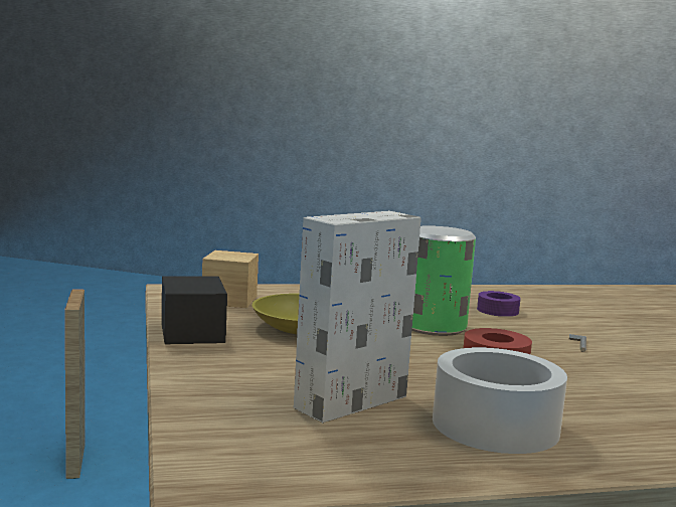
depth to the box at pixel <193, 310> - 76 centimeters
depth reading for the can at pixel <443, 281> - 83 centimeters
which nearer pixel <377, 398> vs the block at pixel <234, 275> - Pixel <377, 398>
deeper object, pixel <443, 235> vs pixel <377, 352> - Pixel <443, 235>
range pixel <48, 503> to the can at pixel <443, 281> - 161 centimeters
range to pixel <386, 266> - 61 centimeters
